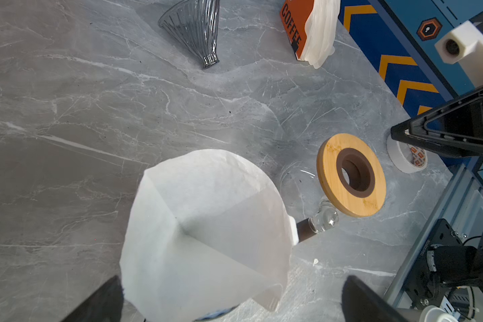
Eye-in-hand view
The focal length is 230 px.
For the fingers to line up with the coffee filter at column 209, row 228, the hand should shift 2.0 centimeters to the left.
Counting only the direction the gripper points, the coffee filter at column 209, row 228 is ahead of the jaw tips by 9.4 centimeters.
